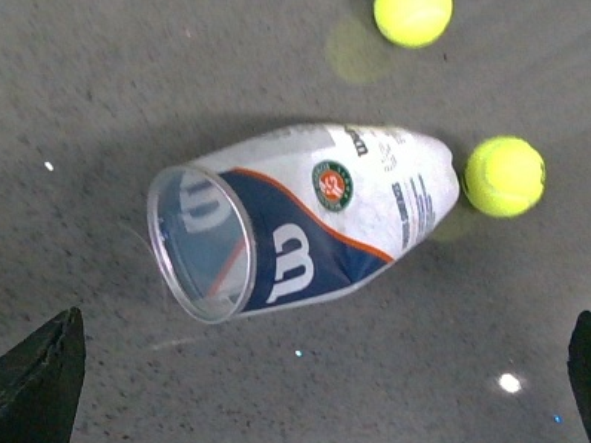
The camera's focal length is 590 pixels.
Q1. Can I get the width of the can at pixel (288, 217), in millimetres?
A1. 92 millimetres

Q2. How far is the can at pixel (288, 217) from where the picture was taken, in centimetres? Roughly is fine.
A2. 28 centimetres

